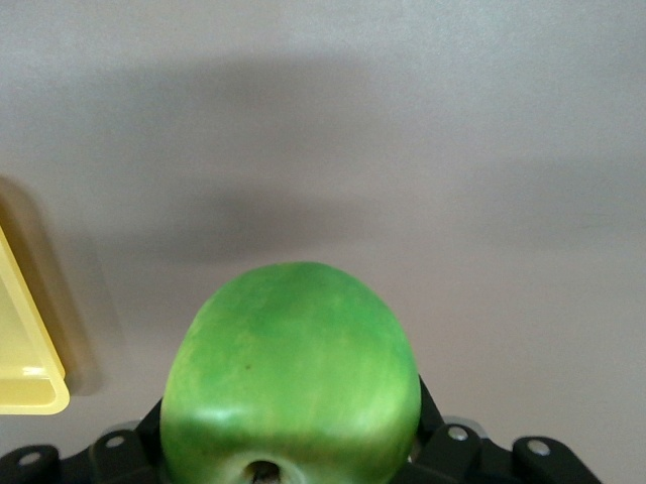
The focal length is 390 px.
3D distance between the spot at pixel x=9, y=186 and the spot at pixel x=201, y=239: 172 mm
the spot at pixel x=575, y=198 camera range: 313 mm
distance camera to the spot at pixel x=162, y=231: 349 mm
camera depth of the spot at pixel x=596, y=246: 331 mm
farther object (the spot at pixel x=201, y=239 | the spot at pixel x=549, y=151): the spot at pixel x=201, y=239
